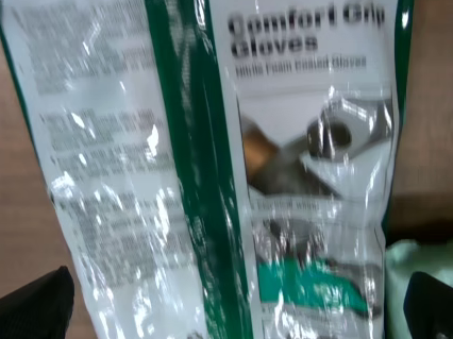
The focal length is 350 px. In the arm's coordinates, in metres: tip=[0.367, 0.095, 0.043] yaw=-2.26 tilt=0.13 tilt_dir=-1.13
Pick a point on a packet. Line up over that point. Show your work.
Packet: at (281, 44)
Going straight down, the gripper lands at: (233, 224)
Error right in the image ≈ 0.015 m
Error up in the image ≈ 0.064 m
Image right, in the arm's axes = (cos(yaw), sin(yaw)) = (cos(-2.26), sin(-2.26)) = (-0.636, -0.772)
Image up, in the arm's axes = (-sin(yaw), cos(yaw)) = (0.772, -0.636)
Move = error right × image right + error up × image up = 0.015 × (-0.636, -0.772) + 0.064 × (0.772, -0.636) = (0.040, -0.052) m
Target = tip + move = (0.367, 0.095) + (0.040, -0.052) = (0.407, 0.043) m
Distance to move = √(0.040² + (-0.052)²) = 0.066 m
Lined up to begin with (within 0.02 m)? 0.066 ≥ 0.02, so no
